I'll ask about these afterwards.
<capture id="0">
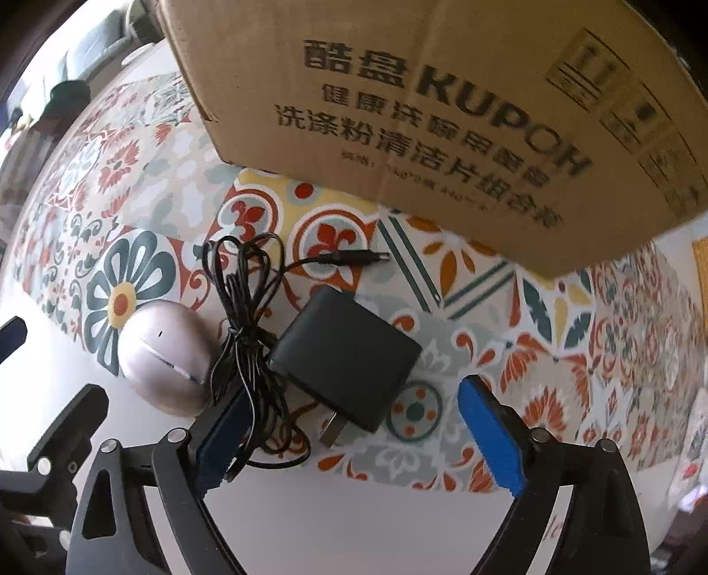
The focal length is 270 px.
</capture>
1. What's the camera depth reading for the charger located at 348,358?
97 millimeters
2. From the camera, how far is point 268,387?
97 millimeters
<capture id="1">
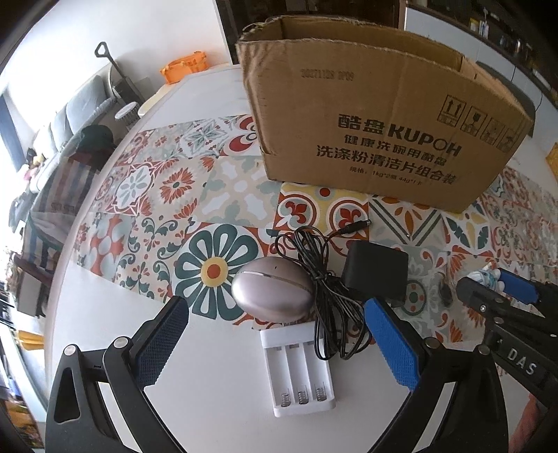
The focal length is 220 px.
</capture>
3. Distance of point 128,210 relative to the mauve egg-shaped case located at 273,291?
237 millimeters
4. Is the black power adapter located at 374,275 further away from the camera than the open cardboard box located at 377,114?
Yep
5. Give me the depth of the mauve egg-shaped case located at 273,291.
147 millimeters
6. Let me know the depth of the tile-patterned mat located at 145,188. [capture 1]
256 millimeters
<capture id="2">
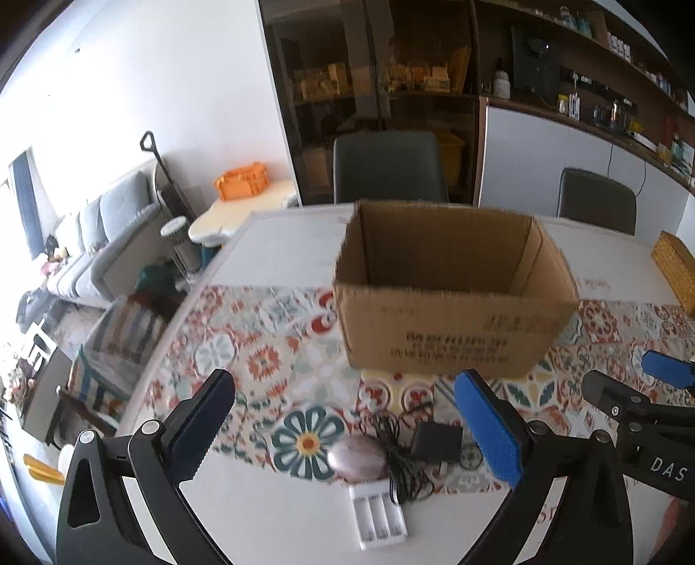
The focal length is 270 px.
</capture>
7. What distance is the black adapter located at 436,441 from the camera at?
226 millimeters
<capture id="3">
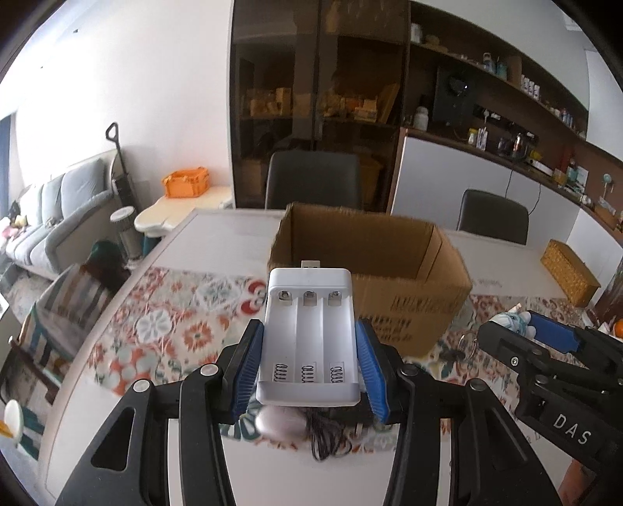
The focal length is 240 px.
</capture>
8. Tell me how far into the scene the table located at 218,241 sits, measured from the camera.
540 millimeters
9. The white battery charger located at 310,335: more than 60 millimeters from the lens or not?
Yep
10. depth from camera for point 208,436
46 millimeters
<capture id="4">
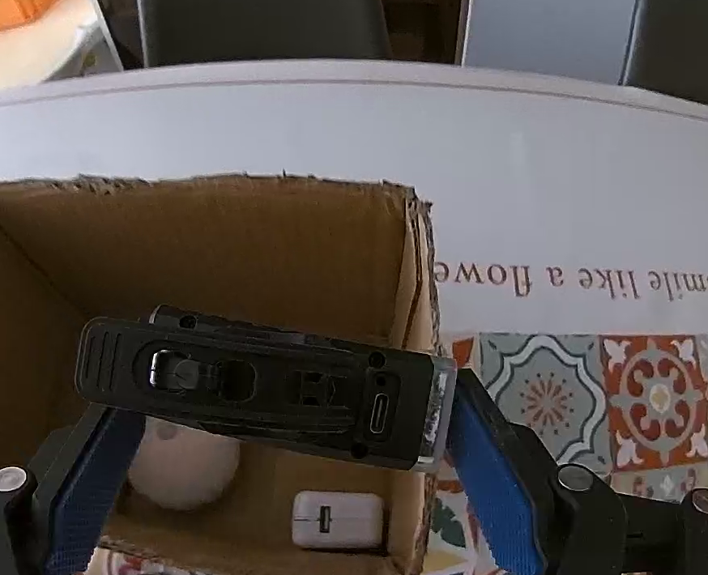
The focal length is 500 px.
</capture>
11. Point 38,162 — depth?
422 millimeters
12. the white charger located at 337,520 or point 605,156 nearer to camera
The white charger located at 337,520
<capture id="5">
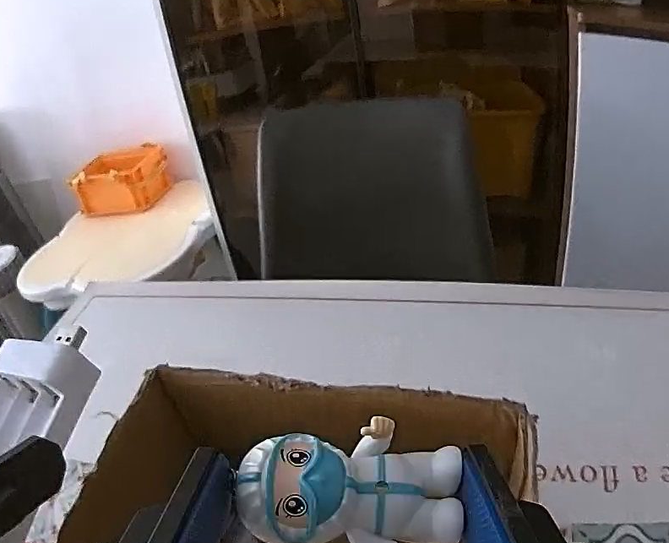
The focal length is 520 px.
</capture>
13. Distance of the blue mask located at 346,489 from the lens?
98 millimeters
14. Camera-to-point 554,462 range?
378 millimeters
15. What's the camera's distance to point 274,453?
103 millimeters
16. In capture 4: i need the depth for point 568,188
397 millimeters
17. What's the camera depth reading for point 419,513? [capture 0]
104 millimeters
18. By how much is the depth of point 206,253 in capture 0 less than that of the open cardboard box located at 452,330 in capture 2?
109 millimeters
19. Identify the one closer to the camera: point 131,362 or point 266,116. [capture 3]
Point 131,362
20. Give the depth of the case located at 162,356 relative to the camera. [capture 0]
85 millimeters
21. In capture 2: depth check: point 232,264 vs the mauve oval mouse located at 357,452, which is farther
Point 232,264
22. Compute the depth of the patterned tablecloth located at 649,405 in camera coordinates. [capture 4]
301 millimeters
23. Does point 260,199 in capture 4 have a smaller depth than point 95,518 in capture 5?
Yep
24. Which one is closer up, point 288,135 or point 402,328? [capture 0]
Point 288,135
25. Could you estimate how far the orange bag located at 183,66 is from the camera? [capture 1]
941 millimeters
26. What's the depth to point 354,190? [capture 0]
118 millimeters
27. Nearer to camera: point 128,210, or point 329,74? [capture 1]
Point 329,74
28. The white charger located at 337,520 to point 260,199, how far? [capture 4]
160 millimeters
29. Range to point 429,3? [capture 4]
992 millimeters
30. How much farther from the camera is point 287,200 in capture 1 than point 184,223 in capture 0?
91 millimeters
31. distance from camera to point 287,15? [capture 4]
693 millimeters
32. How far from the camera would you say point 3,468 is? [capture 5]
111 millimeters
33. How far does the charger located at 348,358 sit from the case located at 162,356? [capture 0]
74 millimeters
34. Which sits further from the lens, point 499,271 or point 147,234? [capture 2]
Point 147,234
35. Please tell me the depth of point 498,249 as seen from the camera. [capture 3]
591 millimeters
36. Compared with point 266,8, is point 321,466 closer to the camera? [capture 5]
Yep
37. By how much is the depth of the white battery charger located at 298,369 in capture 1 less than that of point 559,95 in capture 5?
811 millimeters
